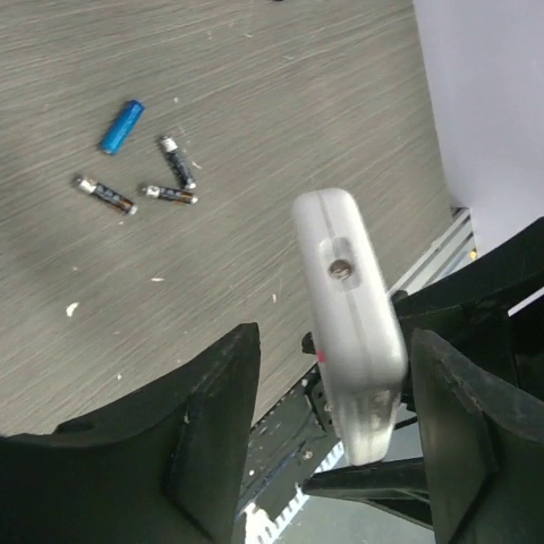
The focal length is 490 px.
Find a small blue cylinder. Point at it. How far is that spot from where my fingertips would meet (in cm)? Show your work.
Where the fingertips would meet: pixel (331, 333), depth ~ 14.9 cm
Small blue cylinder: pixel (124, 125), depth ~ 33.6 cm
Forward = object depth - fingertip depth = 33.6 - 14.9 = 18.7 cm
Right of the fingertips ~ -14.7 cm
Down from the fingertips ~ -12.0 cm
Straight-line distance = sqrt(forward**2 + right**2 + down**2) = sqrt(18.7**2 + (-14.7)**2 + (-12.0)**2) = 26.6 cm
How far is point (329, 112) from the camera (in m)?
0.51
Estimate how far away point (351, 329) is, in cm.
13.4
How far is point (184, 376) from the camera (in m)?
0.10
